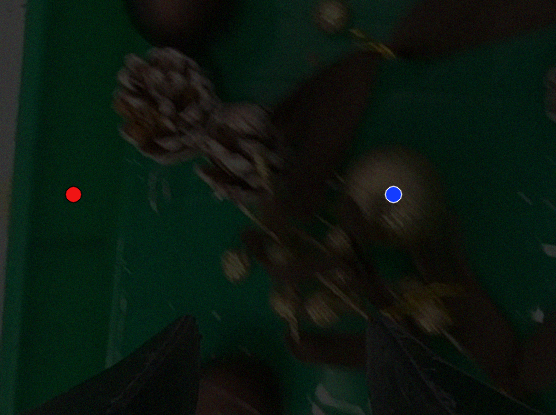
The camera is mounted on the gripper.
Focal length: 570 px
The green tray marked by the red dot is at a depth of 246 mm.
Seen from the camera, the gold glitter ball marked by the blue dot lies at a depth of 205 mm.
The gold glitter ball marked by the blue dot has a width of 32 mm.
